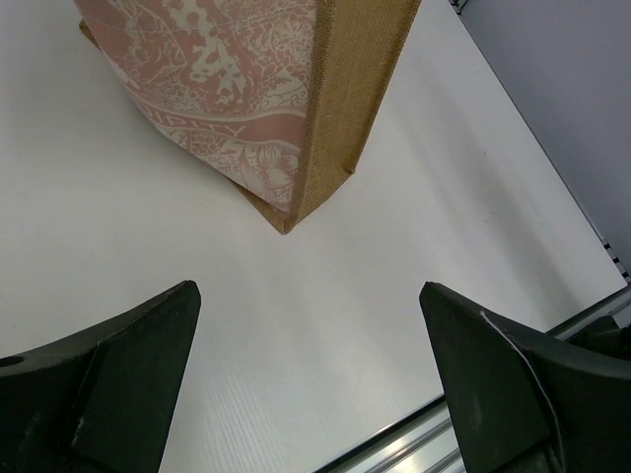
What is the depth value of pixel (497, 261)? Use metres. Answer in a sentence.
Answer: It's about 0.563 m away.
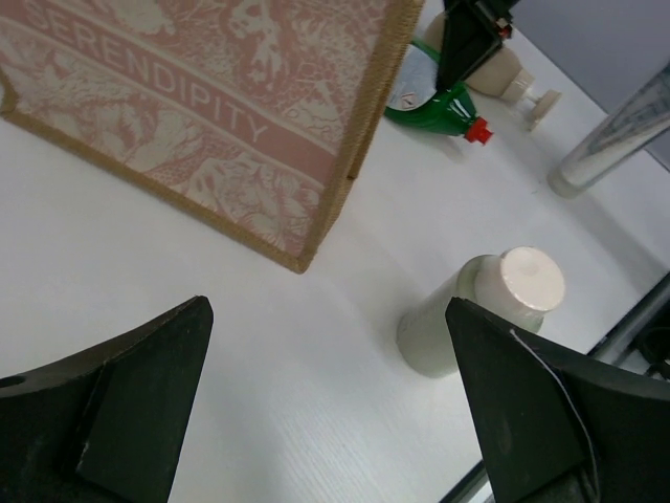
What is the depth value of pixel (609, 315)? Use metres. Answer in a sentence.
Answer: It's about 0.467 m away.
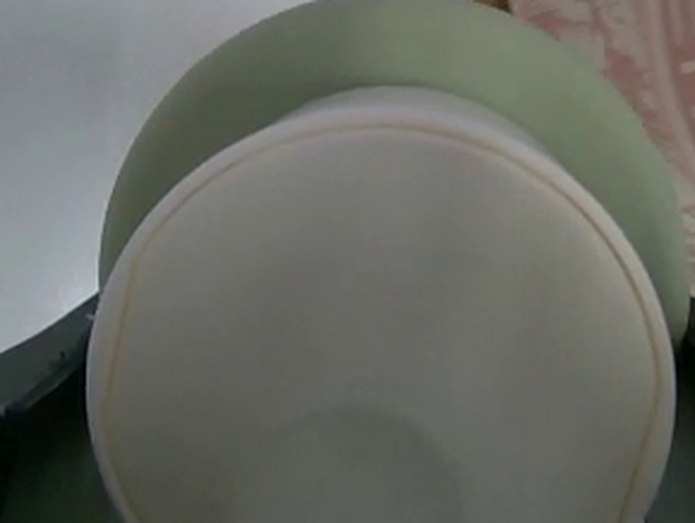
What is the depth value of pixel (518, 46)? Use metres. Answer in a sentence.
Answer: It's about 0.113 m away.
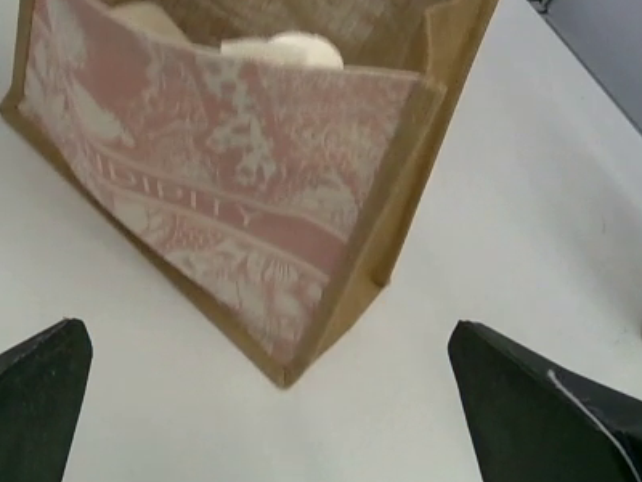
What is the depth value of pixel (392, 290)? Use metres. Answer in a sentence.
Answer: It's about 0.551 m away.
